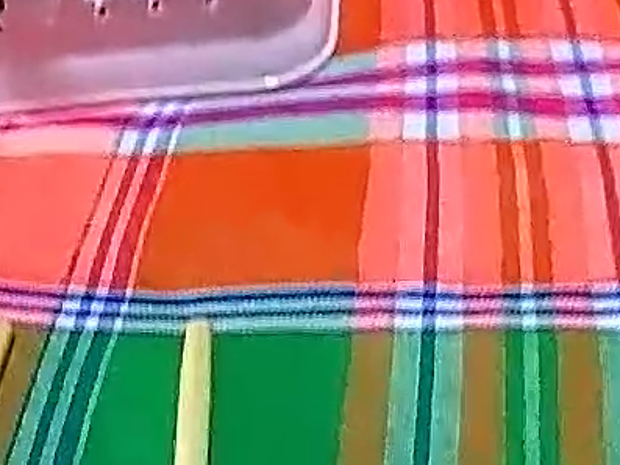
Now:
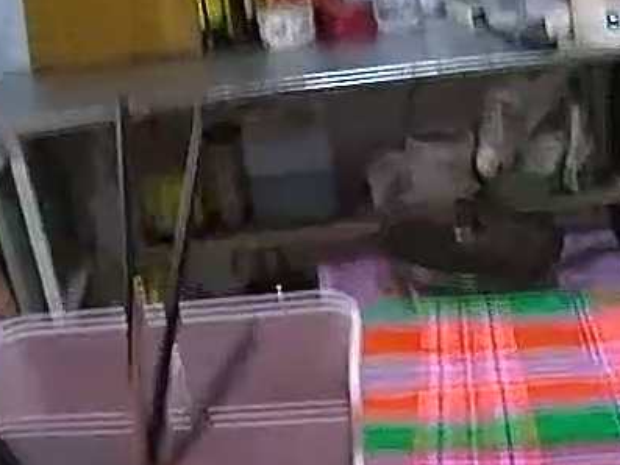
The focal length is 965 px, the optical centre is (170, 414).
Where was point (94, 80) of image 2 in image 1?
out of view
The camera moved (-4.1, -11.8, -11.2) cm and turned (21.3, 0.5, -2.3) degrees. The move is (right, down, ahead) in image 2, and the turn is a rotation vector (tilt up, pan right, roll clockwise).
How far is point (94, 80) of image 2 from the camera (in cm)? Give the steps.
Match in image 1: out of view, so can't triangulate
Depth by eye ≈ 152.5 cm
